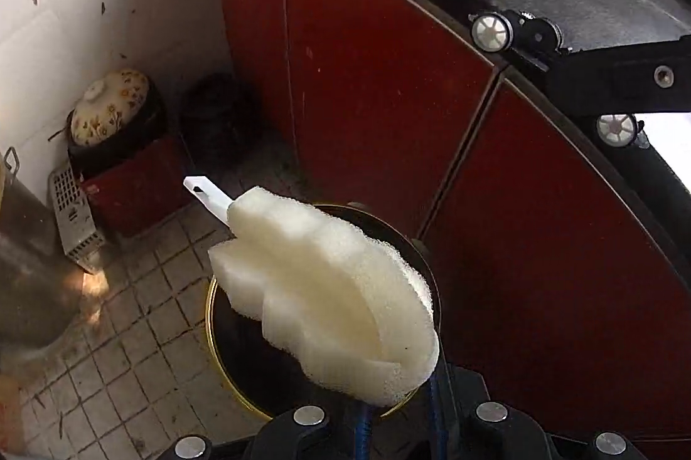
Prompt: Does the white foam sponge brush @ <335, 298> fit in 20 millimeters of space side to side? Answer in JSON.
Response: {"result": false}

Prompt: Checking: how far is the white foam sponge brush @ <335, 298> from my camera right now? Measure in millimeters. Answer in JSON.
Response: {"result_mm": 89}

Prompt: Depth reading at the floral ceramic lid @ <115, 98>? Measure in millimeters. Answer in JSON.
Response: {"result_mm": 624}

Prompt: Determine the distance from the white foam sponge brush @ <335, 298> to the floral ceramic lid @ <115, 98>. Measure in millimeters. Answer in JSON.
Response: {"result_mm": 860}

